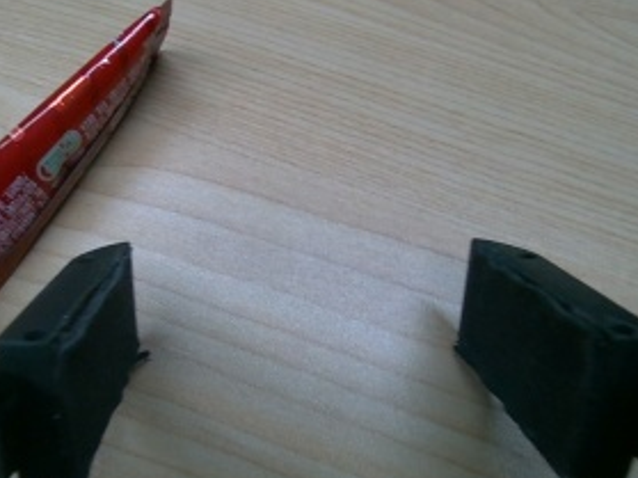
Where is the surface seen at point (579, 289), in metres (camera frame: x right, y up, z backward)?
(0.036, -0.007, -0.075)

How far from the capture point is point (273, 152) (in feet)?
0.426

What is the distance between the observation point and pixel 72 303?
0.065 metres

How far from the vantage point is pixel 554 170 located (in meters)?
0.135

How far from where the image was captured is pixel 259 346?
104 millimetres

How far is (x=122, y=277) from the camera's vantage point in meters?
0.077

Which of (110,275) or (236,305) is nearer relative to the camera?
(110,275)

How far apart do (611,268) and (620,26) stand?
0.090m

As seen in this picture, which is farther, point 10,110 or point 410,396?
point 10,110

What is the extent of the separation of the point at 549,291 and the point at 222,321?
0.063 meters

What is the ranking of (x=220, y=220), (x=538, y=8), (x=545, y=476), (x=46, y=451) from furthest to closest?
(x=538, y=8) > (x=220, y=220) > (x=545, y=476) > (x=46, y=451)

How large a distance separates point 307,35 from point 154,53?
48 mm

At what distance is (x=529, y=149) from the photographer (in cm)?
13.8

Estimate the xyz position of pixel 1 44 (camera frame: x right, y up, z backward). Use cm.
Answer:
(-9.8, 6.0, -14.1)

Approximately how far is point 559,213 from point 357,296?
0.055 metres

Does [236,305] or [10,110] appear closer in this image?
[236,305]

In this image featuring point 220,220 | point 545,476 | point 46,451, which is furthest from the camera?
point 220,220

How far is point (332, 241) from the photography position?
11.8cm

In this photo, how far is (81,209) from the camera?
116 mm

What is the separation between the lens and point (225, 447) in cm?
9.3

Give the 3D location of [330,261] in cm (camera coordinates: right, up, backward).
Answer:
(0.2, -0.5, -11.6)

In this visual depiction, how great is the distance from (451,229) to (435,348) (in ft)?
0.099

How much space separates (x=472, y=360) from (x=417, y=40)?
0.332ft
